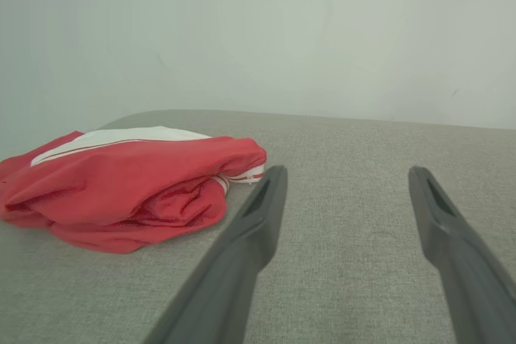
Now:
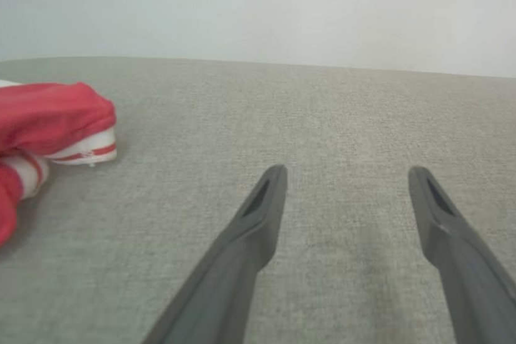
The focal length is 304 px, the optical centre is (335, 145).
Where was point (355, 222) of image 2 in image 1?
[398, 223]
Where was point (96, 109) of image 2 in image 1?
[259, 153]
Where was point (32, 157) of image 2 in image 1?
[222, 177]
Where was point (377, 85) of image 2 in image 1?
[414, 137]
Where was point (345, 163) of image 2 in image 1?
[392, 190]
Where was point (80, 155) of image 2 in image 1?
[246, 177]
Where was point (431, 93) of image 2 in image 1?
[454, 144]
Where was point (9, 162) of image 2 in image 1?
[216, 179]
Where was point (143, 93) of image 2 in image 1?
[261, 140]
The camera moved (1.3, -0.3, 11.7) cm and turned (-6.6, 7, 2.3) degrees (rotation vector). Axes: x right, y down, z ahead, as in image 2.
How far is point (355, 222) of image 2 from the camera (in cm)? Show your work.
Same point in image 1: (398, 223)
Lens distortion: small
With the camera's turn undone = (398, 223) rotated by (6.6, -7, -2.3) degrees = (361, 184)
Parallax in y = 184 - 222 = -38 px
Pixels from centre = 184 - 145 = 39 px
Depth = (focal length · move down - pixels from centre · move ahead) / parallax = (304 · (-0.3) - 39 · 11.7) / (-38) = (-91.2 - 456.3) / (-38) = -547.5 / (-38) = 14.4 cm
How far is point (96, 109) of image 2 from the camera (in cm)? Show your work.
Same point in image 1: (259, 153)
Lens distortion: too large to triangulate
Depth by eye ≈ 14.1 cm
